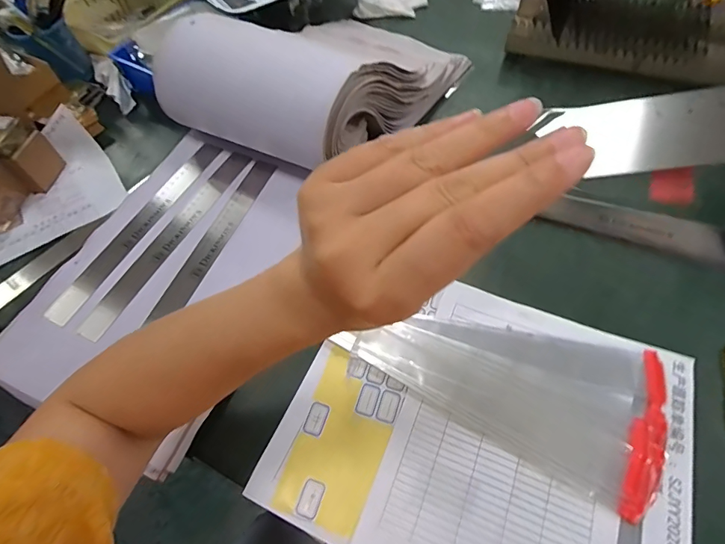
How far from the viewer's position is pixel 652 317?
0.46m

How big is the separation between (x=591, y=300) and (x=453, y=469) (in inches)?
9.69

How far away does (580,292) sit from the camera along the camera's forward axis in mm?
488

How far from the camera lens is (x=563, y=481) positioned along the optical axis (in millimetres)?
384

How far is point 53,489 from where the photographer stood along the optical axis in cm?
22.9

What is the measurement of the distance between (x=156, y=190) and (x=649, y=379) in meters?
0.61

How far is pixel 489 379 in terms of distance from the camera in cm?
42.9

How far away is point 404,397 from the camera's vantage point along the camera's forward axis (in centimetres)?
43.1

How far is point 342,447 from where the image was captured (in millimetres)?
415

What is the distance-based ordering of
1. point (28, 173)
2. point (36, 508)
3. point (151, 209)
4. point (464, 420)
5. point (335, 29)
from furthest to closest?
point (335, 29)
point (28, 173)
point (151, 209)
point (464, 420)
point (36, 508)

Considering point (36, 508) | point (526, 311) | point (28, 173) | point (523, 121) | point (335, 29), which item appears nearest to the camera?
point (523, 121)

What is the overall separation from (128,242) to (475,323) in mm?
421

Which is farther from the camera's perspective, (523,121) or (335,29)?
(335,29)

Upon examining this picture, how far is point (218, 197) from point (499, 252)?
1.184 ft

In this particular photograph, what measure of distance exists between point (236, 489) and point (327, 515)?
886mm

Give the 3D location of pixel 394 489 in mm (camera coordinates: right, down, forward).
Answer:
(29, 200, 391)

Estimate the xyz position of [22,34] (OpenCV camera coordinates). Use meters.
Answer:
(-0.533, -0.374, 0.666)

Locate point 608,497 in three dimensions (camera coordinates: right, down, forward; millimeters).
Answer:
(217, 199, 376)

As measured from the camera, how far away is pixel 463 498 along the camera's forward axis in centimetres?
38.2

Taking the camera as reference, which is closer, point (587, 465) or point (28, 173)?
point (587, 465)

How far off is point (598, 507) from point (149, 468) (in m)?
0.40

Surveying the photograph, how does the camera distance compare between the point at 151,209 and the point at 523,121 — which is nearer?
the point at 523,121

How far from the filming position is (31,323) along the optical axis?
46.7 centimetres
